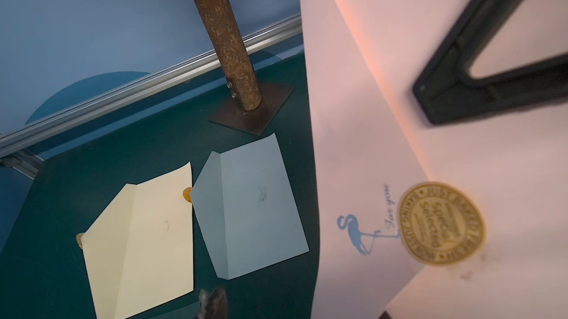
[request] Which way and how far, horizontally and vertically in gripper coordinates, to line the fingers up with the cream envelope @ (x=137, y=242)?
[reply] To center the cream envelope @ (x=137, y=242) on the tool axis, the gripper moves 0.23 metres to the left and 0.19 metres down.
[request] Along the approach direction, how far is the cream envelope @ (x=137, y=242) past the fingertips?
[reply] Approx. 0.21 metres.
